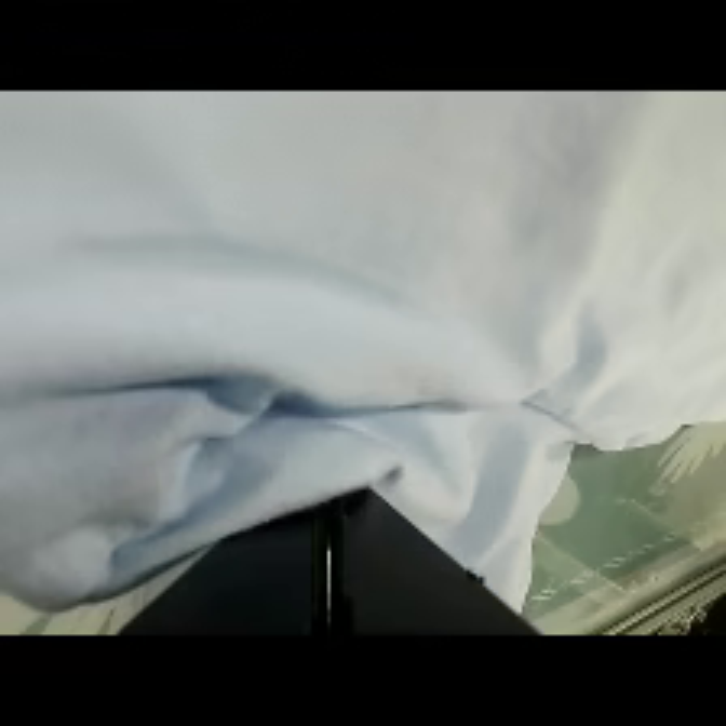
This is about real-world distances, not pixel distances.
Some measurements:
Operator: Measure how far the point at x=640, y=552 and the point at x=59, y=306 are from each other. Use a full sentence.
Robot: The point at x=59, y=306 lies at a distance from the point at x=640, y=552 of about 391 mm.
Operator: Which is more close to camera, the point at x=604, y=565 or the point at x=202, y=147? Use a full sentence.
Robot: Out of the point at x=604, y=565 and the point at x=202, y=147, closest to the camera is the point at x=202, y=147.
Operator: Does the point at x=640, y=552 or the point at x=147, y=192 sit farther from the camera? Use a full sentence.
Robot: From the camera's viewpoint, the farther of the point at x=640, y=552 and the point at x=147, y=192 is the point at x=640, y=552.
